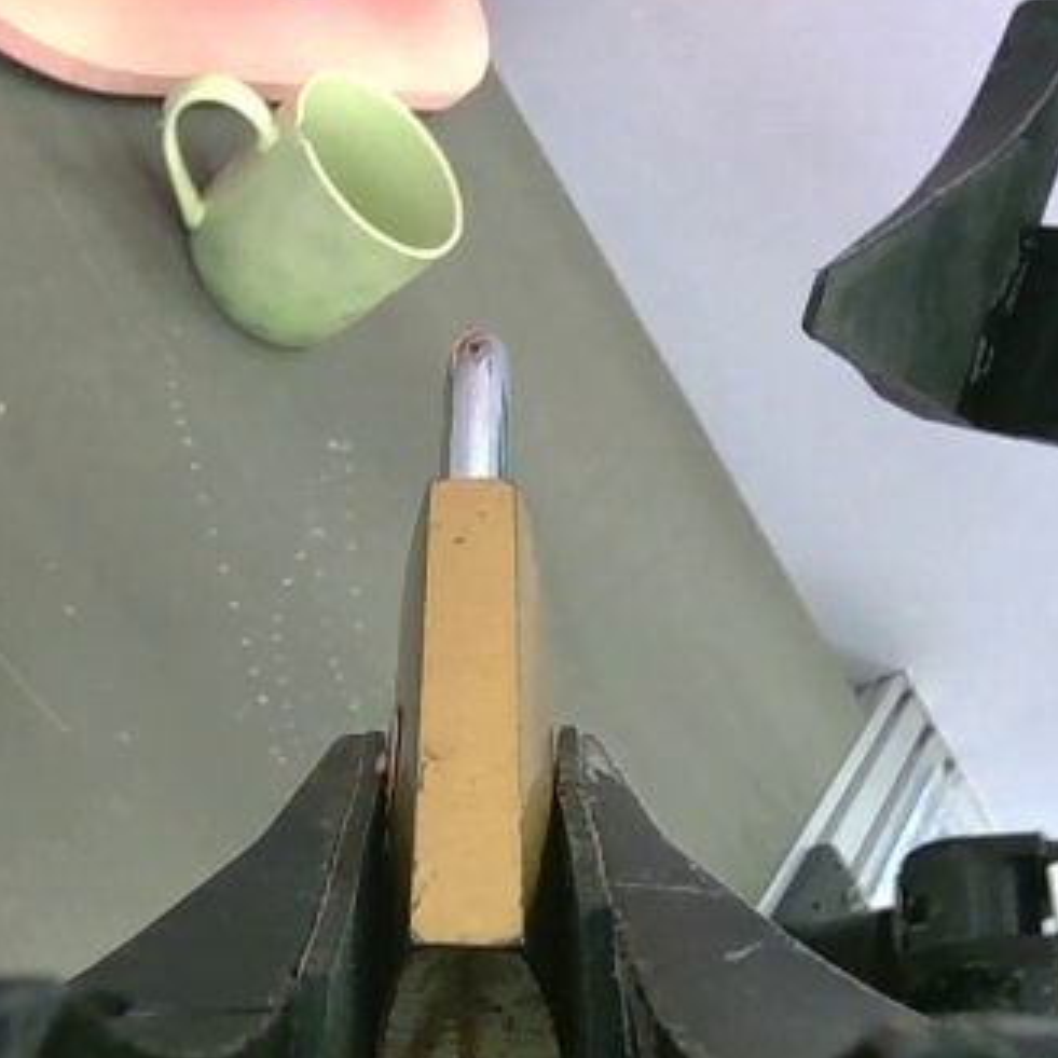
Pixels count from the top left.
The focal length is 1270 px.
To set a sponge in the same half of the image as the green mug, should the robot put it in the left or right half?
left

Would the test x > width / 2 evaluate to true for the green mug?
no

